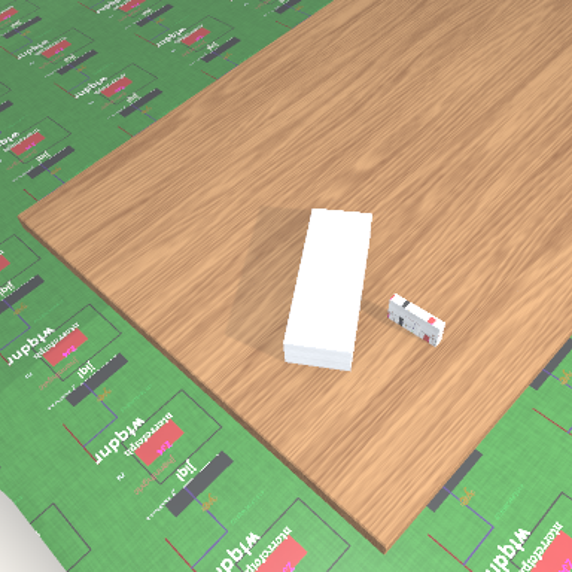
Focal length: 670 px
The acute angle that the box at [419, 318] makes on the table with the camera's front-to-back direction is 46 degrees.
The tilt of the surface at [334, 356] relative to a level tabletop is 88 degrees.
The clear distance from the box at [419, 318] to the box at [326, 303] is 36mm.
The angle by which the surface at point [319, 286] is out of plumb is 90 degrees.
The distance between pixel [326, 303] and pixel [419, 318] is 112mm.
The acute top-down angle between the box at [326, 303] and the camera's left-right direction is 80 degrees.
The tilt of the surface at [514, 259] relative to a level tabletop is 0 degrees.
